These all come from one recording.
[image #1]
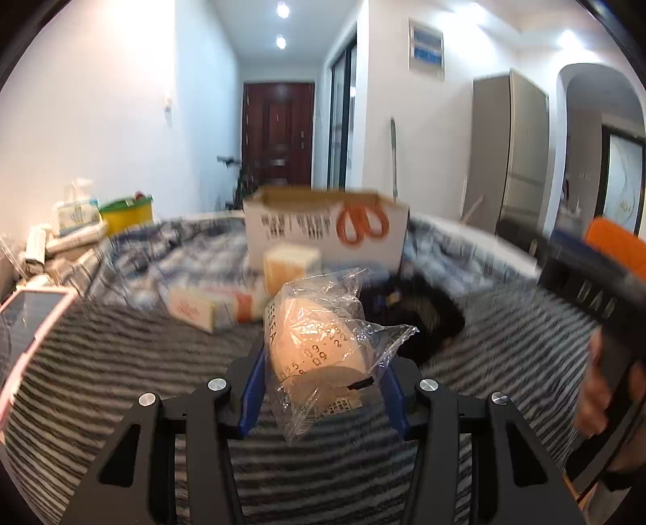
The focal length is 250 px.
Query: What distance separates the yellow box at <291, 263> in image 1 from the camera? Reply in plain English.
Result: About 25.1 cm.
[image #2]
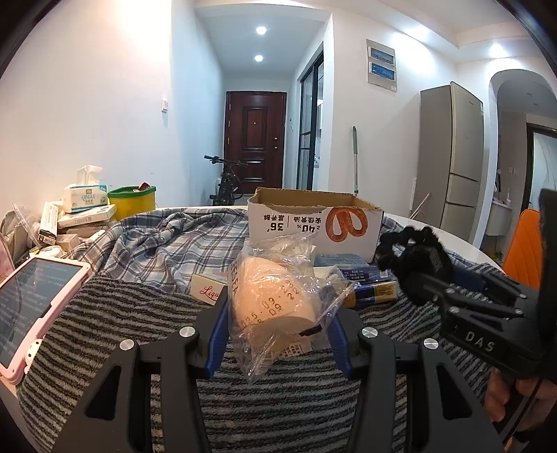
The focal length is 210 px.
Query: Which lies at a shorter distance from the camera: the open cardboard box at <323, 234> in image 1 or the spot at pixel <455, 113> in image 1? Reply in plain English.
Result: Going with the open cardboard box at <323, 234> in image 1.
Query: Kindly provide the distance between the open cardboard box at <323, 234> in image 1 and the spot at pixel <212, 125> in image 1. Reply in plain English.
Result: Somewhere around 238.2 cm.
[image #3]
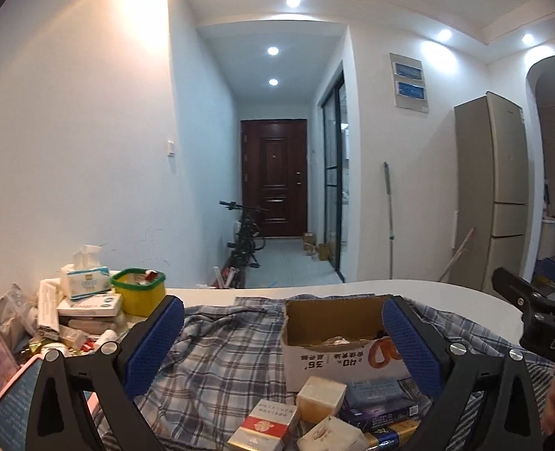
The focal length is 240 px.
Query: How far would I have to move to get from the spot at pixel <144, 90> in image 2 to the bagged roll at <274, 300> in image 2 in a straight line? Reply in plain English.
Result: It comes to 133.7 cm.
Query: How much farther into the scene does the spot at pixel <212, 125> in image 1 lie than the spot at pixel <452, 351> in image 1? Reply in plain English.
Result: The spot at pixel <212, 125> in image 1 is 176.5 cm farther back.
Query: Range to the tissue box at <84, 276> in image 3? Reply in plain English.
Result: About 42.1 cm from the camera.
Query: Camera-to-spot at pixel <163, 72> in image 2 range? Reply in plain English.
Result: I'd estimate 96.4 cm.
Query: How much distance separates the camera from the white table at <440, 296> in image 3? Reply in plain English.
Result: About 53.6 cm from the camera.
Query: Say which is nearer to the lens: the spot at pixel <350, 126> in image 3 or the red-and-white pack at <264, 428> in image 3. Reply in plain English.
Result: It looks like the red-and-white pack at <264, 428> in image 3 is nearer.
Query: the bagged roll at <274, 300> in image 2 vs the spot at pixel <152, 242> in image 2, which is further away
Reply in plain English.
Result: The spot at pixel <152, 242> in image 2 is further.
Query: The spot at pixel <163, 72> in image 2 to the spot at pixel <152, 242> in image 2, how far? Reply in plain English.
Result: My estimate is 137.3 cm.
